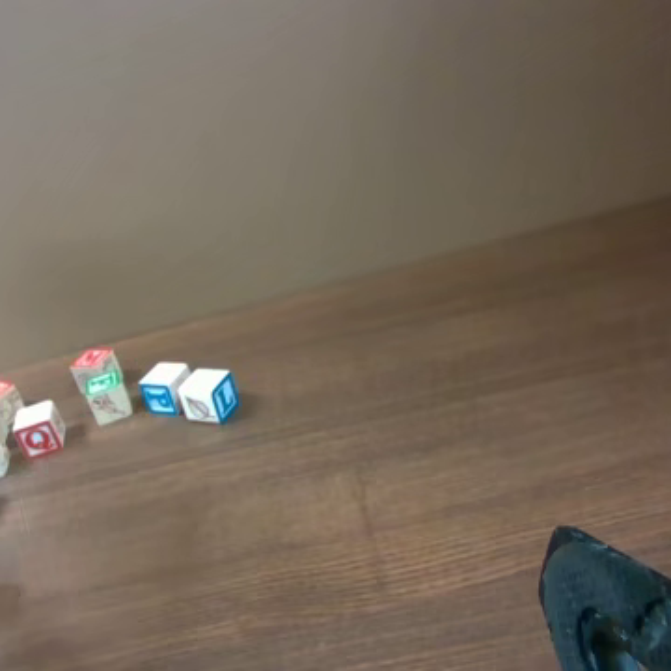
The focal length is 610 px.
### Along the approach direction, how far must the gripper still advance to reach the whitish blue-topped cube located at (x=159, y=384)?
Close to 34.2 centimetres.

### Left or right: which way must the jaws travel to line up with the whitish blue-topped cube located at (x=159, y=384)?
left

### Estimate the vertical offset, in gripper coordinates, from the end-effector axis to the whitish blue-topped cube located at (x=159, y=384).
It's 16.2 centimetres down.

